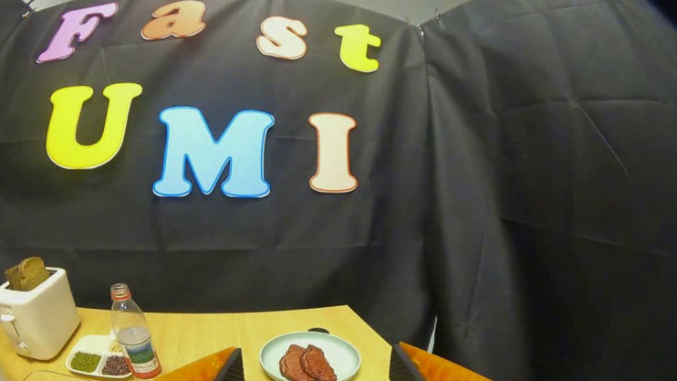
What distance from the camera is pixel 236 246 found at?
2.488 feet

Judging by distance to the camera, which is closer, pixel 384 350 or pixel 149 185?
pixel 384 350

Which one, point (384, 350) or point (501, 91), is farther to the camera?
point (501, 91)

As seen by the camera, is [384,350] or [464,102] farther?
[464,102]

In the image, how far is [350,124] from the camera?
3.006 ft

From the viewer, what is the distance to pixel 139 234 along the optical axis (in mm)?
658

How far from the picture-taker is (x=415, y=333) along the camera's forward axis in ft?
2.82

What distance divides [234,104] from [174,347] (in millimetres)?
731

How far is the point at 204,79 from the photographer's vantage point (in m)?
0.76

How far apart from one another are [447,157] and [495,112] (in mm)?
241

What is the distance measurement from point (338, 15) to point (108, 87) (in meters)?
0.86

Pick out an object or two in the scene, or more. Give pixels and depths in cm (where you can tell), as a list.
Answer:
- white toaster [36,315]
- small bottle [133,333]: 30.1 cm
- pale green plate [309,359]: 44.5 cm

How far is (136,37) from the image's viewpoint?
0.67 m

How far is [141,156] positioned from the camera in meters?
0.68

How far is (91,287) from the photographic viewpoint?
0.57 metres

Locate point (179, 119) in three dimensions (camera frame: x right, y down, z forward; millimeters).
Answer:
(-439, -243, 721)

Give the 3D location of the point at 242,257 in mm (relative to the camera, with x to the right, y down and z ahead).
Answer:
(-265, 206, 761)

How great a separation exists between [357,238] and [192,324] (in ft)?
1.82
